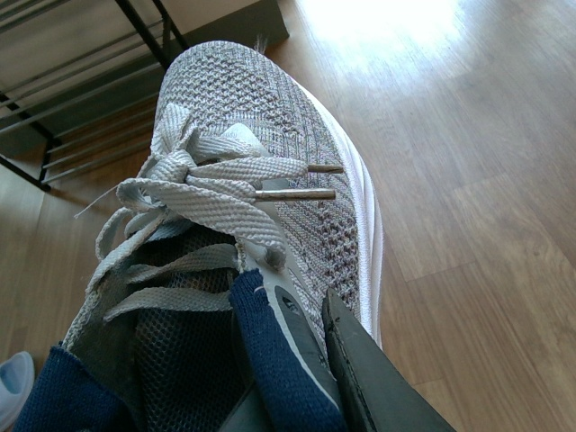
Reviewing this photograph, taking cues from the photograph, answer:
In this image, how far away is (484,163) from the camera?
0.611 m

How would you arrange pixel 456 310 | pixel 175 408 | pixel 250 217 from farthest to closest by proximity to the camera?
pixel 456 310, pixel 175 408, pixel 250 217

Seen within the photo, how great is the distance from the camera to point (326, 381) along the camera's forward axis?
0.066 m

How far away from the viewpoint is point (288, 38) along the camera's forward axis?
0.971m

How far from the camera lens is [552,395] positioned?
0.441 meters

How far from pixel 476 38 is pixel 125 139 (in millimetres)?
875

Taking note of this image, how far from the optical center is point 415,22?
84.8 cm

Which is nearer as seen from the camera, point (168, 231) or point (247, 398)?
point (247, 398)

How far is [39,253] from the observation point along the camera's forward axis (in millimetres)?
831

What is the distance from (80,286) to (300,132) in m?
0.757

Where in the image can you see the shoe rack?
(81, 81)

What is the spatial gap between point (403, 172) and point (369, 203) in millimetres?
535

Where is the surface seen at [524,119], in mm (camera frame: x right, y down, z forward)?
(419, -179, 630)

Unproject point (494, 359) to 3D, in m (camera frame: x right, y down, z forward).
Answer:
(0.276, 0.187, 0.475)

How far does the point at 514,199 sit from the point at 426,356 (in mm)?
289

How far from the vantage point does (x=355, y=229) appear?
5.16 inches

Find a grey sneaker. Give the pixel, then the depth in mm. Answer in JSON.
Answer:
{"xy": [261, 117], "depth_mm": 163}

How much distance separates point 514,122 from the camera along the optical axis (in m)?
0.632

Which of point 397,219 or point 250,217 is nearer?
point 250,217
